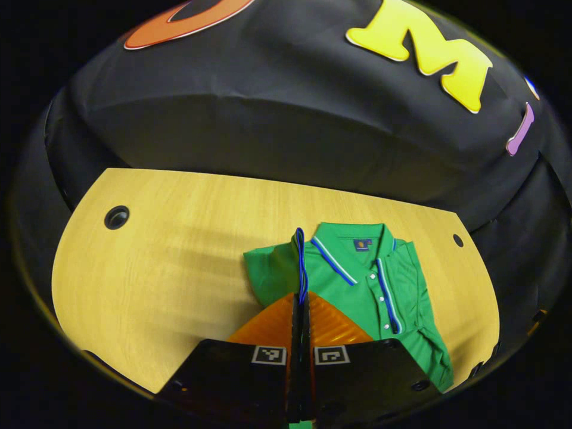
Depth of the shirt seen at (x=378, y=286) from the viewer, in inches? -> 9.8 in
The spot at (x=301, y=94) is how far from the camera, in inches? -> 8.7 in
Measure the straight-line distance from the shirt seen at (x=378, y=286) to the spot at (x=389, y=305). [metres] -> 0.041 m
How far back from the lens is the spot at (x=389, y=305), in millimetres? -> 221 mm
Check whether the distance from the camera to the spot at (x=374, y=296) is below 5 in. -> no
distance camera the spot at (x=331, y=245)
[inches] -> 11.0 in
